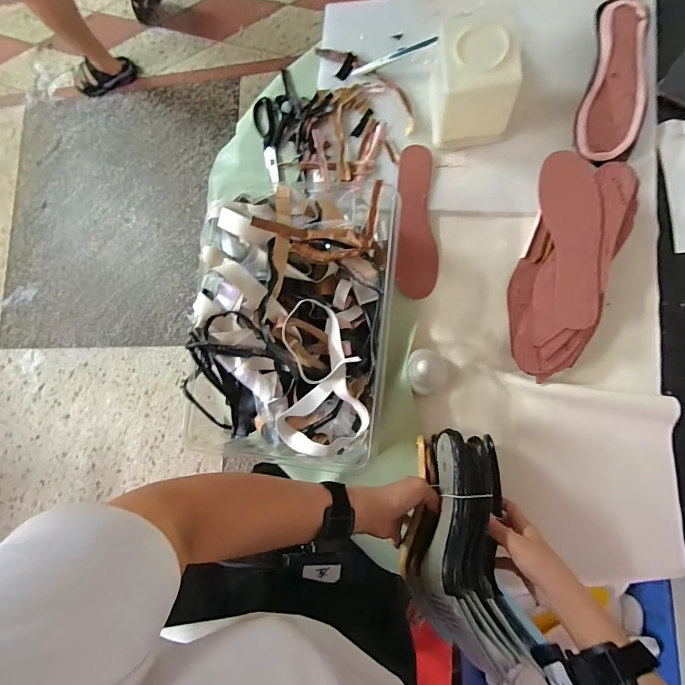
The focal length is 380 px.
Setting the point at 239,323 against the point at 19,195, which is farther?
the point at 19,195

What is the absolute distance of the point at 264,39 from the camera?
4.947ft

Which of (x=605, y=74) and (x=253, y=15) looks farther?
(x=253, y=15)

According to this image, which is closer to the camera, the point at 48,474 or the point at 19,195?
the point at 48,474

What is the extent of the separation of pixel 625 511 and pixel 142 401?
4.551 ft

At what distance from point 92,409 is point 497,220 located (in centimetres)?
144.9

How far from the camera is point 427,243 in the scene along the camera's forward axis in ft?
1.929

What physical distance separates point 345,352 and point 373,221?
0.178 m

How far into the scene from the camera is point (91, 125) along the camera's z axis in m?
1.524

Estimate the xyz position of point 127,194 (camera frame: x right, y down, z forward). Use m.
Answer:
(-0.835, -0.574, 1.477)

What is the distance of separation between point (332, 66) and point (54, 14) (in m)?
1.229

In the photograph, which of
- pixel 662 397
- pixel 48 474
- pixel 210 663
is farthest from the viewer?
pixel 48 474

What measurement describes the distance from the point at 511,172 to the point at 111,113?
1.648m

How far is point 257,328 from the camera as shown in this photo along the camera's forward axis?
52.0 cm

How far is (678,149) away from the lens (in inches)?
21.50

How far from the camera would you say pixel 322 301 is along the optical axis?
55.5 centimetres

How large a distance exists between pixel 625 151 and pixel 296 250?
18.89 inches

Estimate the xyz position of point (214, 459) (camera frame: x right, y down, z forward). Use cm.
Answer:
(-43.9, 40.0, 130.3)

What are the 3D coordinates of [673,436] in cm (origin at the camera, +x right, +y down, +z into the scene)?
(43.2, 12.3, 49.7)

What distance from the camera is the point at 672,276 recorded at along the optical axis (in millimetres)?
525

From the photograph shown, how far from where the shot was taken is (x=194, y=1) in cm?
152.3

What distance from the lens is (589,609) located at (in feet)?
1.211

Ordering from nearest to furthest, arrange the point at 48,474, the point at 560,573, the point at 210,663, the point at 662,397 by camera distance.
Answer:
the point at 210,663 → the point at 560,573 → the point at 662,397 → the point at 48,474
